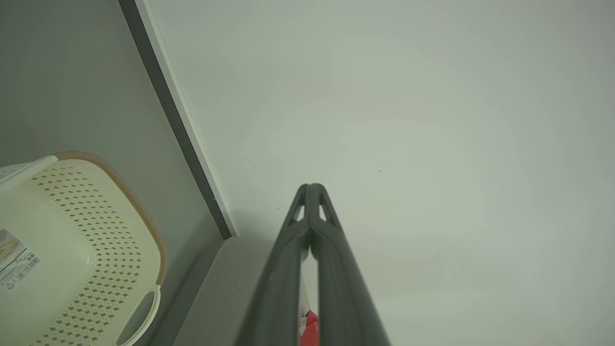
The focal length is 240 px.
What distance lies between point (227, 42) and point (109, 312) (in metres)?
0.581

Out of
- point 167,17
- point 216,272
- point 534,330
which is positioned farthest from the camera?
point 534,330

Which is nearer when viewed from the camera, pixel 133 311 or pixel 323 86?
pixel 133 311

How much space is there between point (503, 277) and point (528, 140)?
1.748 feet

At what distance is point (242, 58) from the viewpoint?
531mm

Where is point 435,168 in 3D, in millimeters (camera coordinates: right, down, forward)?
(353, -39, 641)

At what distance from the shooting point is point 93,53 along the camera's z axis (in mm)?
450

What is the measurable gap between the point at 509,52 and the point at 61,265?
984 millimetres

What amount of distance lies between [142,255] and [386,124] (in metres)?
0.607

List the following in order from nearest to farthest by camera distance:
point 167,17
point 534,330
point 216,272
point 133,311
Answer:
1. point 133,311
2. point 167,17
3. point 216,272
4. point 534,330

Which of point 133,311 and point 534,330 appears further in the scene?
point 534,330

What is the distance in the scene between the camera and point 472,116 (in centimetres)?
56.6

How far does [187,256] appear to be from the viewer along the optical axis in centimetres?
70.6

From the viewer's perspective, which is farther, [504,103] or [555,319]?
[555,319]

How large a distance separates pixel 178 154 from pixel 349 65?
543 mm

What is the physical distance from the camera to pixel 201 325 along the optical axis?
0.546 metres

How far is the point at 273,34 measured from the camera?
50.2 cm

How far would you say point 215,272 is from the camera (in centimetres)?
66.7

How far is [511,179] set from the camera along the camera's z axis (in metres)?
0.628

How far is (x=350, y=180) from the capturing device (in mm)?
692

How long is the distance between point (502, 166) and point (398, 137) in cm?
30.0

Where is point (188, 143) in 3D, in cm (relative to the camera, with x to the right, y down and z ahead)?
(-34.0, -11.2, 65.1)

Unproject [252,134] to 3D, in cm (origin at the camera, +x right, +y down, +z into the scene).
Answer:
(-15.1, -13.1, 63.1)
